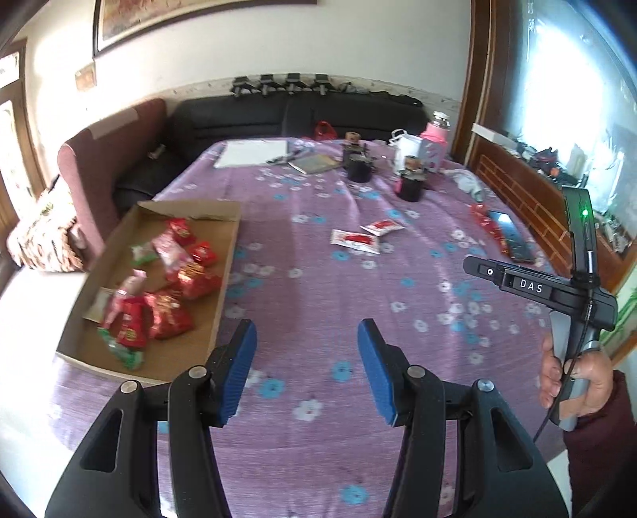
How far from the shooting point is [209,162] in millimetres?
599

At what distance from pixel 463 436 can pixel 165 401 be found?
0.104m

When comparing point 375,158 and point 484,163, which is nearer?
point 375,158

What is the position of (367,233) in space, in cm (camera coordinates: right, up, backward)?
(10.0, 4.6, -39.6)

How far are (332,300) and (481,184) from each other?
667mm

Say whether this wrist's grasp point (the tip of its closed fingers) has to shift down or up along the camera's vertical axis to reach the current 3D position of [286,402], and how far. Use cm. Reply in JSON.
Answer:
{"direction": "down", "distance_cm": 9.8}

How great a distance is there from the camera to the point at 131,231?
13.72 inches

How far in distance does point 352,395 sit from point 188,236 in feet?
1.028

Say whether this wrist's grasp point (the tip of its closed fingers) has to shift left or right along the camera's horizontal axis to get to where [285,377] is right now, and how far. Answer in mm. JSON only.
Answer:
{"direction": "left", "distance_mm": 21}

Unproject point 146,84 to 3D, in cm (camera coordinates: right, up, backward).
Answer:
(-128.5, 141.8, -126.2)

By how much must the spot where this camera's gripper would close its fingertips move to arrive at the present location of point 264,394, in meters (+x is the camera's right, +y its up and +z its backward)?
(-0.041, -0.093, -0.078)

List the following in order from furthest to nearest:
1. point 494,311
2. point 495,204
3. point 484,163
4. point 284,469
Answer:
1. point 484,163
2. point 495,204
3. point 494,311
4. point 284,469

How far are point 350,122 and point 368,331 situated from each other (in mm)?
1623

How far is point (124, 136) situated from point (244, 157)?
1108mm

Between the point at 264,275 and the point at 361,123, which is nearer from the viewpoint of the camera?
the point at 264,275

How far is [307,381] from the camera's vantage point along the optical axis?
8.73 inches

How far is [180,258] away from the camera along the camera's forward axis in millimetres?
308

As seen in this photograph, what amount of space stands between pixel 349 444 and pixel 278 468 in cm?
6.7

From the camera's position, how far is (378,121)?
1410 mm

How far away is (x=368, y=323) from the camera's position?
0.362 ft

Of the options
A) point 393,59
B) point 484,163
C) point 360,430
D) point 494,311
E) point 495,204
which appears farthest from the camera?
point 393,59

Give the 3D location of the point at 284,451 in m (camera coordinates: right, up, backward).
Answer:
(-0.019, -0.165, -0.167)

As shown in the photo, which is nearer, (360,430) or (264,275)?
(360,430)

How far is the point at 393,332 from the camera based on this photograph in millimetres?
267

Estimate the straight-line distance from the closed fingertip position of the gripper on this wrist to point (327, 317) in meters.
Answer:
0.155

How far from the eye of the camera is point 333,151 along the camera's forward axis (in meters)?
0.667

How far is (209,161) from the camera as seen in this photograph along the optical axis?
608 mm
